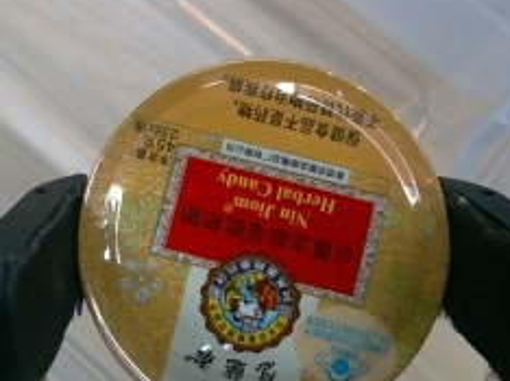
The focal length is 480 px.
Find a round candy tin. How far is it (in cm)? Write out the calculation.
Pixel: (264, 231)
Opposite edges: (81, 246), (447, 246)
Apparent size = 447 - 81 = 366 px
True size ≈ 6.0 cm
Depth = focal length · true size / apparent size = 480 · 6.0 / 366 = 7.9 cm
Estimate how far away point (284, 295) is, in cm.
7.6
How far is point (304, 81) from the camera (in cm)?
7.9
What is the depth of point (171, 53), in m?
0.239
